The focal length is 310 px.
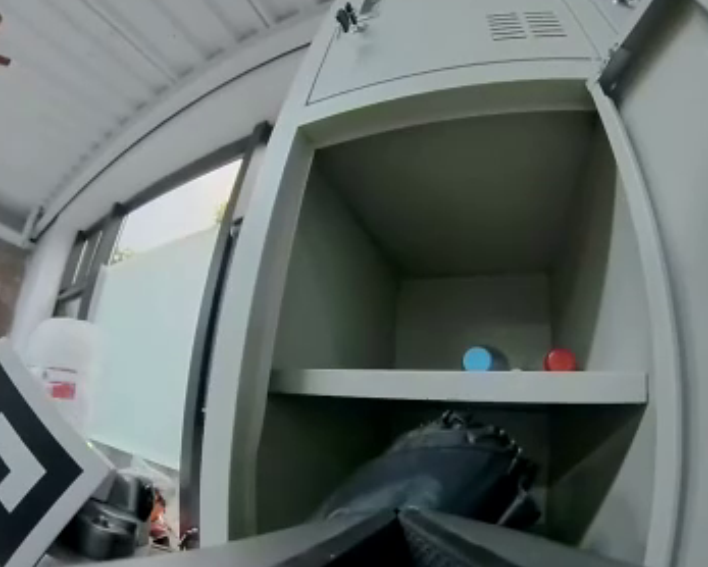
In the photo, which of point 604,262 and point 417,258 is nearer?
point 604,262

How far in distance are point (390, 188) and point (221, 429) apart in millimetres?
316

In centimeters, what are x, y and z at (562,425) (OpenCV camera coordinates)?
(30.0, 19.4, 34.8)

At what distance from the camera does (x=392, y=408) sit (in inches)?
21.21

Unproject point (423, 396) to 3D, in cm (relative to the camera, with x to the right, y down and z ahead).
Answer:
(4.7, 7.6, 19.5)

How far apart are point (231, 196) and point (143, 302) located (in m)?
0.857

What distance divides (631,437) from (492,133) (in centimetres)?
28.6

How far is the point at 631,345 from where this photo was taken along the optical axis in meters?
0.166

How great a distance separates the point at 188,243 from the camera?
1.711 metres

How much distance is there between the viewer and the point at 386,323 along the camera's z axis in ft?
1.810

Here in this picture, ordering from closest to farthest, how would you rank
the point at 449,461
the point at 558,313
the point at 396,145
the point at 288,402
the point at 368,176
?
1. the point at 449,461
2. the point at 288,402
3. the point at 396,145
4. the point at 368,176
5. the point at 558,313

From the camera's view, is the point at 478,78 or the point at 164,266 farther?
the point at 164,266

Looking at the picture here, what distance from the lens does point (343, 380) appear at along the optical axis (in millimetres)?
224

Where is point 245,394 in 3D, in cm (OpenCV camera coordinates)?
(-7.6, 7.3, 20.0)

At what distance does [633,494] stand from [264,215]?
1.116ft

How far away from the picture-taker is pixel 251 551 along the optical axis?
6.3cm

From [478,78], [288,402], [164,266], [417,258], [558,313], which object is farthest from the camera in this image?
[164,266]

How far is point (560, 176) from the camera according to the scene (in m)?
0.304

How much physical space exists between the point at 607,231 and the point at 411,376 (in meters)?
0.218

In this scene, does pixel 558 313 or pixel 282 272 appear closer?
pixel 282 272

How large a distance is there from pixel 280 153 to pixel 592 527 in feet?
1.466

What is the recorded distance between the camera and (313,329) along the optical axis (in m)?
0.329

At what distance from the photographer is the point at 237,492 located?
17.3 cm
